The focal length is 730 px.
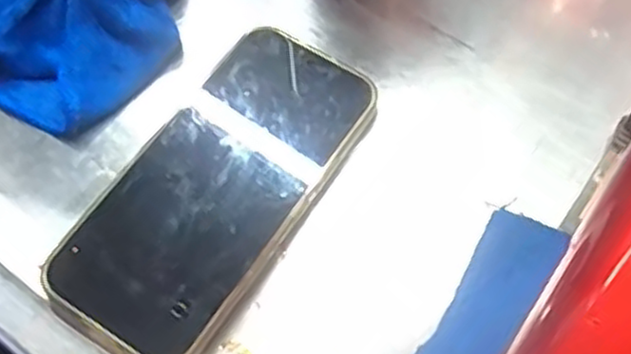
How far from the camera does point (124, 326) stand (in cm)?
30.2

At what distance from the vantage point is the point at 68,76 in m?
0.361

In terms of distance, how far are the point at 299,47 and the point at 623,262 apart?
0.196 metres

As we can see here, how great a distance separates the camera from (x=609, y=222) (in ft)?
0.700

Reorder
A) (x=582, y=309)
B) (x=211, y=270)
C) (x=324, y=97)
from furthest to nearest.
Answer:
(x=324, y=97) → (x=211, y=270) → (x=582, y=309)

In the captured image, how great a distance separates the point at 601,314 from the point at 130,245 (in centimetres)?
19.5

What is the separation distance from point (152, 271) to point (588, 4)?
0.354 meters

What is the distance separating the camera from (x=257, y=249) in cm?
31.3

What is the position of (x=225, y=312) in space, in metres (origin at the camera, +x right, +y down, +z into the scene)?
(-0.037, 0.056, 0.305)

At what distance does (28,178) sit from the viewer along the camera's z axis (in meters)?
0.353

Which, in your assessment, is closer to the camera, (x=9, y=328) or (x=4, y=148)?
(x=9, y=328)

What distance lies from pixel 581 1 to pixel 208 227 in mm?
324

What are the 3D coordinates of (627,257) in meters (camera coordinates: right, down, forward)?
(0.090, 0.023, 0.208)

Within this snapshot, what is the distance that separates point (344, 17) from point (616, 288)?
0.217 metres

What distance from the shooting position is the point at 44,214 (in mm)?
344

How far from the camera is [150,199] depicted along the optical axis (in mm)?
327

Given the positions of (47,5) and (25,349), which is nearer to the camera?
(25,349)

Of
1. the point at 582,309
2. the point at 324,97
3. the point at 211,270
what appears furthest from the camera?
the point at 324,97

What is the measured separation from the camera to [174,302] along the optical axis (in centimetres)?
30.5

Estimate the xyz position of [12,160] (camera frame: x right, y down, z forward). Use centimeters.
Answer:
(-14.3, -0.8, 35.8)

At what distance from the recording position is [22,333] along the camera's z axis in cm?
31.5

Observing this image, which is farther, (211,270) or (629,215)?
(211,270)

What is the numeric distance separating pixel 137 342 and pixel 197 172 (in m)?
0.078
